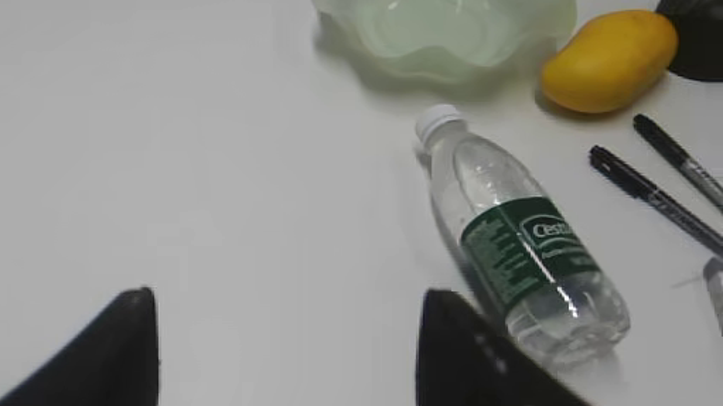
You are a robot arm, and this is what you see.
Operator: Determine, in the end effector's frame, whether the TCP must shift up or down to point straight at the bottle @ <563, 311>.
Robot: You'd move down.
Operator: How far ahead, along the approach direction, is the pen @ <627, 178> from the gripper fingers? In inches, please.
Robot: Still 13 inches.
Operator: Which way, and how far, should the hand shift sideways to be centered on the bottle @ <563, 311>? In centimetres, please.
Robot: Maybe 14 centimetres to the right.
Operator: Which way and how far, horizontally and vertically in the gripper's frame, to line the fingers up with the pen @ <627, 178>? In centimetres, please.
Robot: It's 23 centimetres to the right and 11 centimetres down.
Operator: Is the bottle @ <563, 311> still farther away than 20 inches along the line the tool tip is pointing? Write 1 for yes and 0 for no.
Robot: 0
